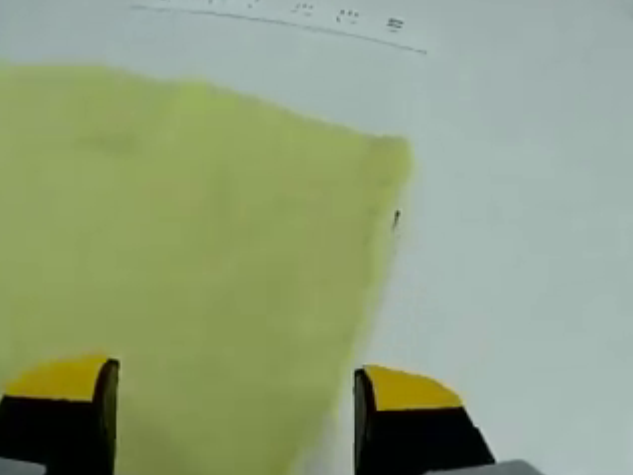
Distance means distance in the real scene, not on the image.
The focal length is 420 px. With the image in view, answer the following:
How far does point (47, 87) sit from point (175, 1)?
169 mm

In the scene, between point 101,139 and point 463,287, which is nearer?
point 463,287

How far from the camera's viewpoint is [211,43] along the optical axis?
11.98 inches

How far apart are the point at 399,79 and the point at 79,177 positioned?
0.739 feet

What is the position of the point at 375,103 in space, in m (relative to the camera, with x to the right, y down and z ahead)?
(0.041, -0.087, 0.269)

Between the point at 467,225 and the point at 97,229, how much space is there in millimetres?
191

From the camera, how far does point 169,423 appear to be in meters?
0.147

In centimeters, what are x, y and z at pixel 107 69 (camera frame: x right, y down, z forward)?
(-15.7, -12.7, 27.4)

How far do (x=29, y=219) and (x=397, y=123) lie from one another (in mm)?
226

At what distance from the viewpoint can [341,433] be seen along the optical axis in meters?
0.153

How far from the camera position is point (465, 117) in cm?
26.7

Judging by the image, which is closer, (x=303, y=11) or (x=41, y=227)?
(x=41, y=227)

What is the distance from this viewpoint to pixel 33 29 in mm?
324

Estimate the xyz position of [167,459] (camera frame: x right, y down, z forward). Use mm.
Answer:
(-51, 87, 139)

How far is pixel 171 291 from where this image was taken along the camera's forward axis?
177mm

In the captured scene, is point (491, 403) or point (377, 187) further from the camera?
point (377, 187)

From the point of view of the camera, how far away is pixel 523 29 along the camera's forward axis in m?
0.363

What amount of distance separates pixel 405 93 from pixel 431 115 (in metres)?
0.027

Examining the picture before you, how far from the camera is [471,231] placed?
0.700 ft

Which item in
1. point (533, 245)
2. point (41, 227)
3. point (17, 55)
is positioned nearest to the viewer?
point (41, 227)

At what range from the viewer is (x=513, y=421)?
0.157m

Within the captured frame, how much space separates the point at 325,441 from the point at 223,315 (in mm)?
68

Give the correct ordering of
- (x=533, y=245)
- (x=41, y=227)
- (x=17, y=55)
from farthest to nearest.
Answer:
(x=17, y=55) → (x=533, y=245) → (x=41, y=227)
